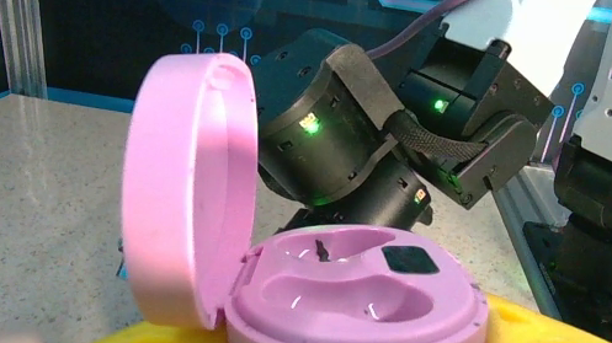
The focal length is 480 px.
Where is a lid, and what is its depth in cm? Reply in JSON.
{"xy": [190, 172], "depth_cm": 5.2}
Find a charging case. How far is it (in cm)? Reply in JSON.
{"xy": [356, 322], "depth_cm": 5.9}
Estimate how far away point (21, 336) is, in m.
0.289
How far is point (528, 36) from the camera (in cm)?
25.2
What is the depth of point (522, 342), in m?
0.068
